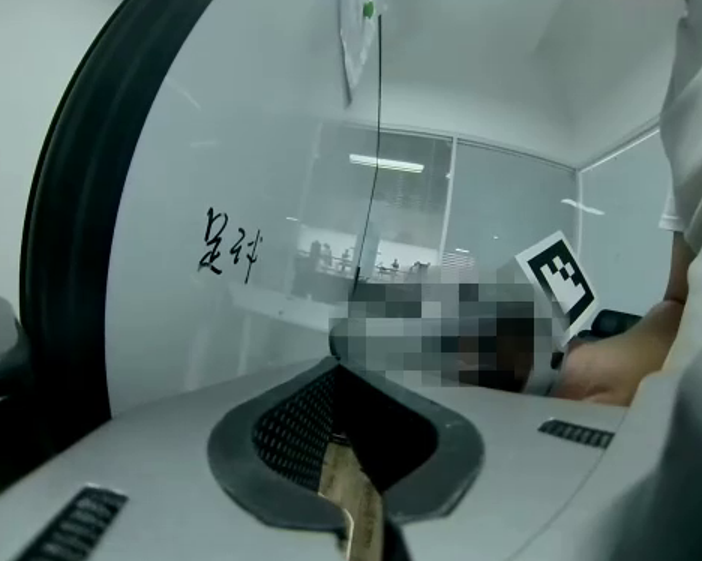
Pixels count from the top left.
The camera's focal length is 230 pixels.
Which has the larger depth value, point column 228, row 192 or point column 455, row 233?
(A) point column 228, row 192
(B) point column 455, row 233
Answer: B
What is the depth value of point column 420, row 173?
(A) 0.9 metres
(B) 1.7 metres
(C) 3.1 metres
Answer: B
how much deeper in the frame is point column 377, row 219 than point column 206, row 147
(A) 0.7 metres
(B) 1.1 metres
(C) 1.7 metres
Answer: C
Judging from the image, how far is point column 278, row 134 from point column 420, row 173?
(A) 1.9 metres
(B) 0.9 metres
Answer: A
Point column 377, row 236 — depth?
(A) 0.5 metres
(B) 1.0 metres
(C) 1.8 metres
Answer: C
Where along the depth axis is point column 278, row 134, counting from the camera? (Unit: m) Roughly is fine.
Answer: 0.1 metres
